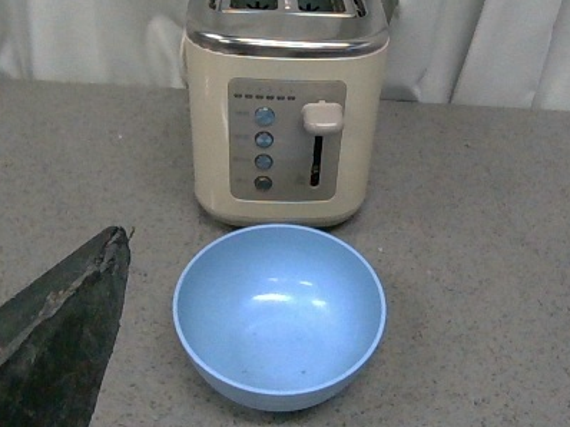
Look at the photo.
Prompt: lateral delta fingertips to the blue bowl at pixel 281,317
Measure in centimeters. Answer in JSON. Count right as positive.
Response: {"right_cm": -2.9}

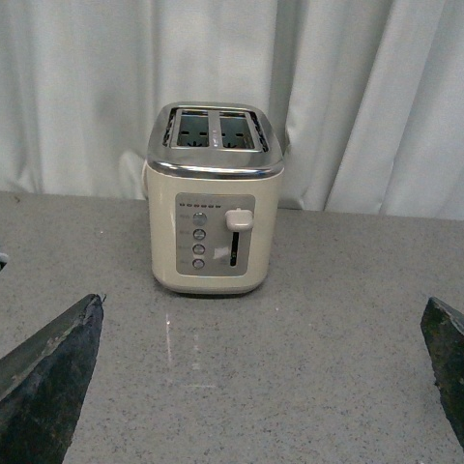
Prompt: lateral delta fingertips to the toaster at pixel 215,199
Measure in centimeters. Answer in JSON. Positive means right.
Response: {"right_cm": -1.8}

